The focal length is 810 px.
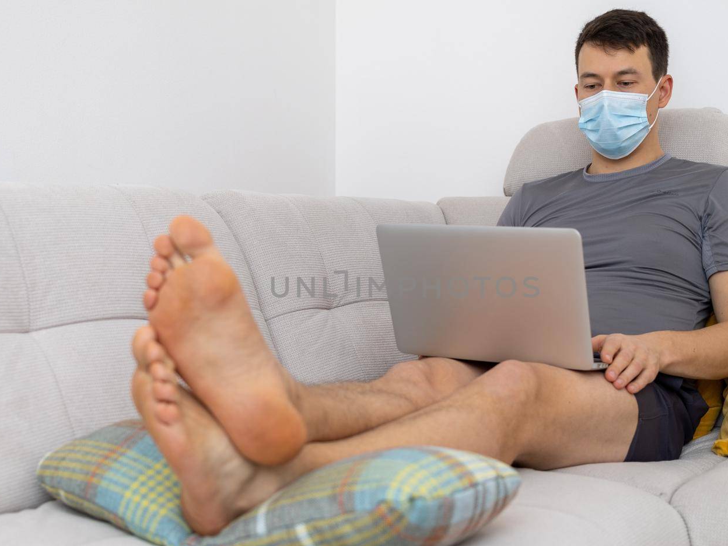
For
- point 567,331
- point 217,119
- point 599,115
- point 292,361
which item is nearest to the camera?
point 567,331

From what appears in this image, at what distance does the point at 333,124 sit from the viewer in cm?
302

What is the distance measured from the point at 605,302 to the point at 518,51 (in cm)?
121

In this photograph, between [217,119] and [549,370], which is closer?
[549,370]

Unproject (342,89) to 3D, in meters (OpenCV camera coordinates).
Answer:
(-0.08, -0.68, 3.01)

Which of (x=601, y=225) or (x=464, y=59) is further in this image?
(x=464, y=59)

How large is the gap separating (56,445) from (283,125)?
172cm

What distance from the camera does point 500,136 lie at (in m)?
2.65

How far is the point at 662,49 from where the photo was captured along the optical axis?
6.39 feet

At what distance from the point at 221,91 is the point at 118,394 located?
1398mm

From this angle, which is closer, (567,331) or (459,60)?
(567,331)

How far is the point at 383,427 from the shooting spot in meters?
1.11

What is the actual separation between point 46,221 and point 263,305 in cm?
46

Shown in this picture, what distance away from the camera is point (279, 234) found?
5.71ft

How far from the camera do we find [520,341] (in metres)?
1.36

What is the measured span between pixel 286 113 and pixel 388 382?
1629mm

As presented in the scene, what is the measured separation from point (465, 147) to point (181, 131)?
0.94 metres

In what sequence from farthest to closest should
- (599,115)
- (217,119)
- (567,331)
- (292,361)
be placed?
(217,119)
(599,115)
(292,361)
(567,331)

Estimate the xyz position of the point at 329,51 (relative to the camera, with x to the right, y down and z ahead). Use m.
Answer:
(-0.12, -0.81, 2.98)

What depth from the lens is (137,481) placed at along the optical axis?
3.45 ft

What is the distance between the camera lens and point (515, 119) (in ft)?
8.57

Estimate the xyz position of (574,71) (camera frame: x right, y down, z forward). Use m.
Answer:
(0.65, -0.62, 2.48)

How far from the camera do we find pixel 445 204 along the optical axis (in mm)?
2379
